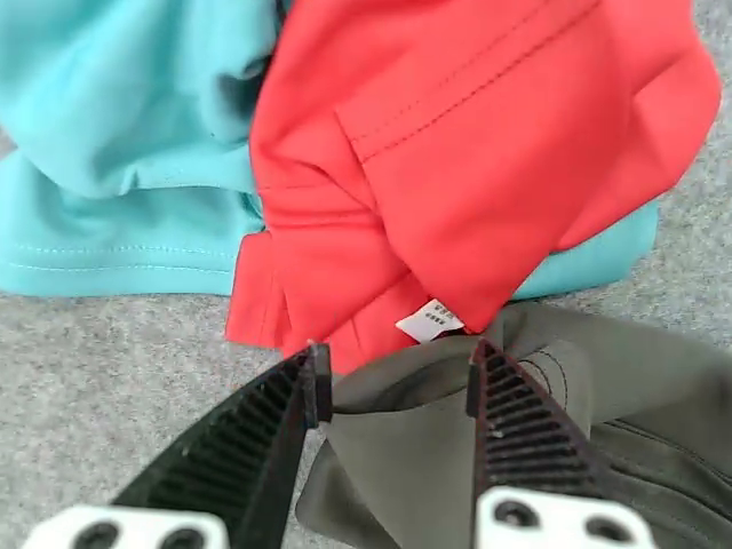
* **the teal shirt located at (127,149) distance to camera:** 5.9 in
* **the red shirt located at (458,149) distance to camera:** 5.2 in
* **point (291,224) distance to camera:** 6.4 in
* **point (478,224) distance to camera:** 5.5 in
